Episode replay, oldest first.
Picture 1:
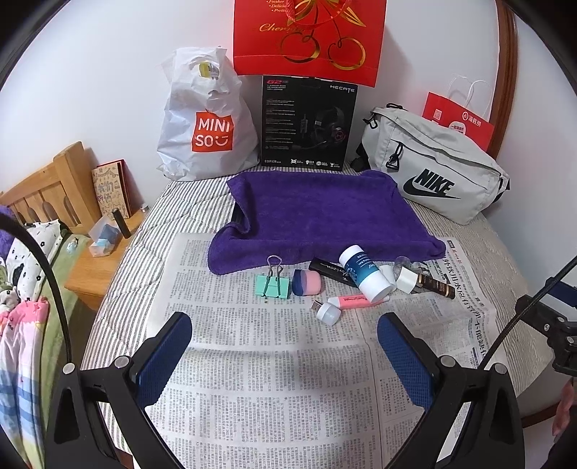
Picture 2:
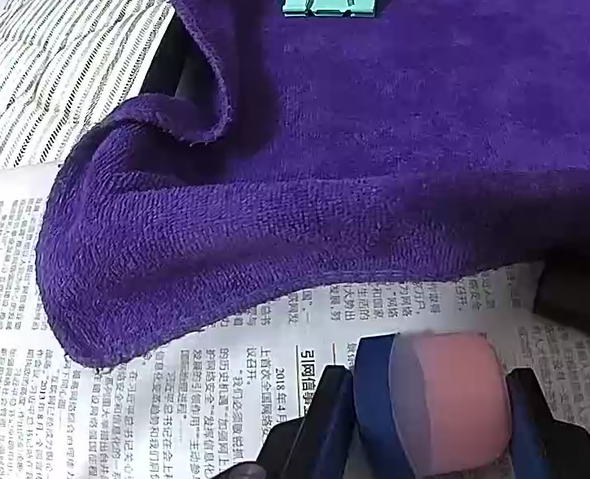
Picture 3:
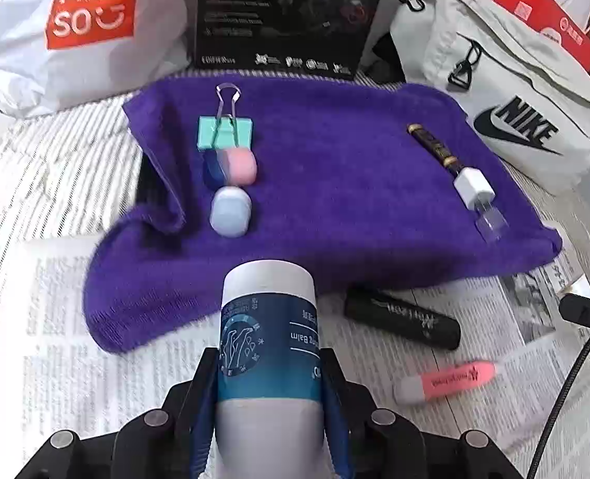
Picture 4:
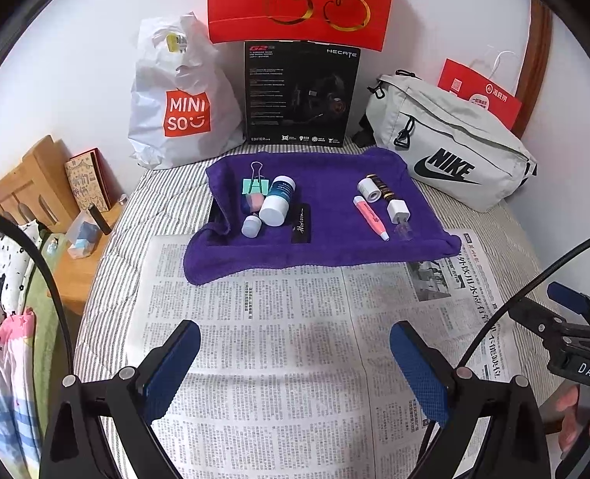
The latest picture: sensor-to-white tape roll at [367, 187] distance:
36.6 centimetres.
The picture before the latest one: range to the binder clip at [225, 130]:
24.0 centimetres.
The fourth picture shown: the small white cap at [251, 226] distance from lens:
30.9 centimetres.
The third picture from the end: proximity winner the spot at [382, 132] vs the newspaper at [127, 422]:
The newspaper at [127, 422].
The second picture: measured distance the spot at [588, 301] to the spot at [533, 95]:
9.0 centimetres.
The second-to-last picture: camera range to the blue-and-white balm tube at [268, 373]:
8.8 centimetres.
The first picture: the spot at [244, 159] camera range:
48.5 centimetres.
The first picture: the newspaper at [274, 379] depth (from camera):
20.2 centimetres.
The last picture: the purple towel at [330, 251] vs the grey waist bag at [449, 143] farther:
The grey waist bag.
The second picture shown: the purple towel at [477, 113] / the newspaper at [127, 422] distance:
15.3 centimetres.
